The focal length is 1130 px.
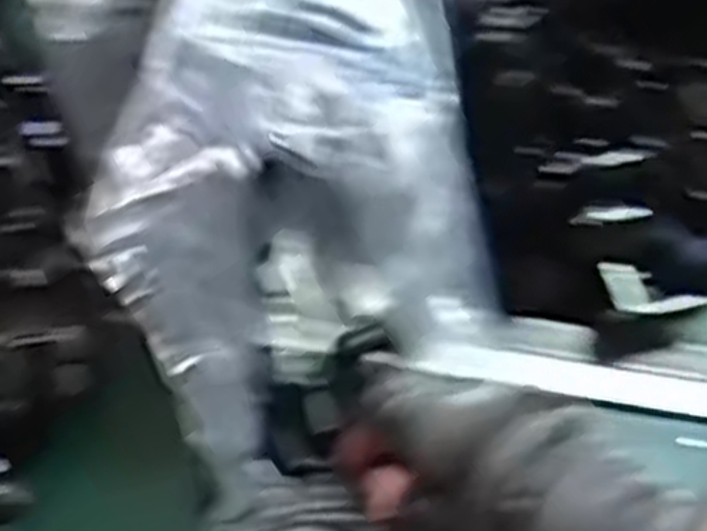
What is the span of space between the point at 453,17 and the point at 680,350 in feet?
0.563

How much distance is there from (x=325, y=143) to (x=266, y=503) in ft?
0.411

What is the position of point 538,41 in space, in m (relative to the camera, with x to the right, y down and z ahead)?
(0.081, -0.099, 0.515)

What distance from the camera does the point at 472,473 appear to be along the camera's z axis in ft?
1.173

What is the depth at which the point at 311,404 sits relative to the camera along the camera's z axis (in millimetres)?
442

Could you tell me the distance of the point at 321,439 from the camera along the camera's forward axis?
432mm

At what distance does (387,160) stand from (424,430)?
0.313 ft

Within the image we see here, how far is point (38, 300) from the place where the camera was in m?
0.451

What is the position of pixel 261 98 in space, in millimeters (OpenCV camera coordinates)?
(-30, -54, 364)

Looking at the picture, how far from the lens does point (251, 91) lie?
36.5 centimetres

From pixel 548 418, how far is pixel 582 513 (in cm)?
3.7

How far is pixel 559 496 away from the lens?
348 mm

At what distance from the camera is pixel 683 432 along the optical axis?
469 millimetres

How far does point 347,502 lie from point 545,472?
6.7 cm

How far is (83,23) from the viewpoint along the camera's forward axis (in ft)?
1.574

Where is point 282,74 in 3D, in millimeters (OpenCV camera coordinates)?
(-24, -64, 379)

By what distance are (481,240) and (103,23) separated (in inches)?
7.37

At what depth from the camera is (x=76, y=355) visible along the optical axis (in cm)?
42.2
